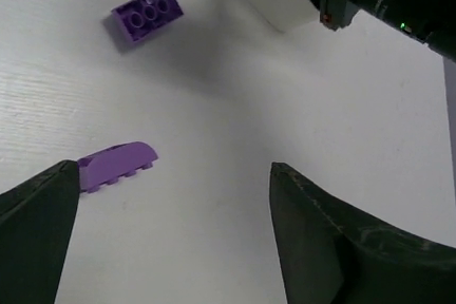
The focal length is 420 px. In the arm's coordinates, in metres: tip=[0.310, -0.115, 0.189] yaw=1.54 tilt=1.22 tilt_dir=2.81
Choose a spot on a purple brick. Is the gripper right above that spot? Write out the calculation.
Purple brick: pixel (147, 14)
Going straight down, the gripper lands at: (17, 193)
Error right in the image ≈ 0.086 m
Error up in the image ≈ 0.154 m
Image right, in the arm's axes = (cos(yaw), sin(yaw)) = (cos(1.54), sin(1.54)) = (0.031, 1.000)
Image up, in the arm's axes = (-sin(yaw), cos(yaw)) = (-1.000, 0.031)
Move = error right × image right + error up × image up = 0.086 × (0.031, 1.000) + 0.154 × (-1.000, 0.031) = (-0.151, 0.091) m
Target = tip + move = (0.310, -0.115) + (-0.151, 0.091) = (0.159, -0.024) m
Length of the move = √((-0.151)² + 0.091²) = 0.176 m
Lined up (within 0.02 m)? 0.176 ≥ 0.02, so no
